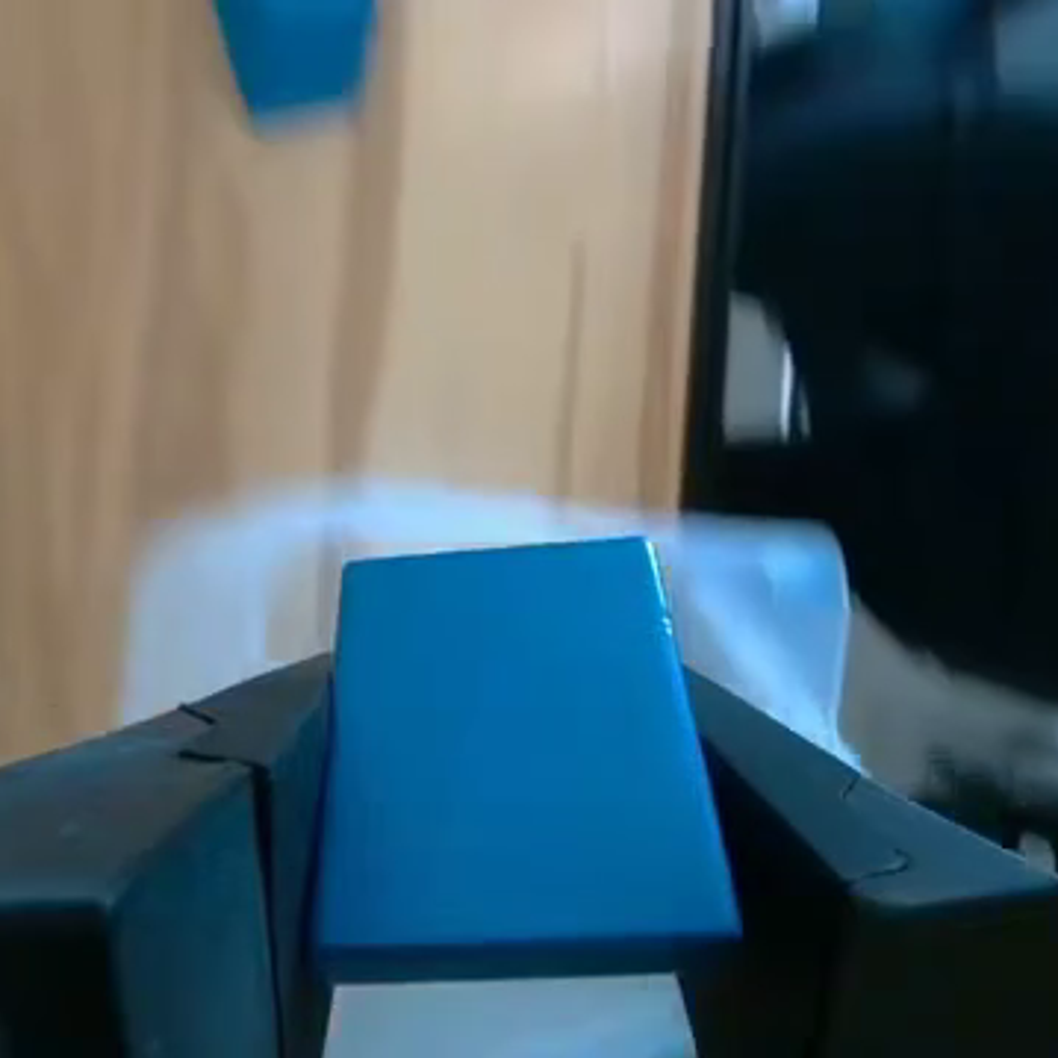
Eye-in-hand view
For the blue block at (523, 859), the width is 3.0 centimetres.
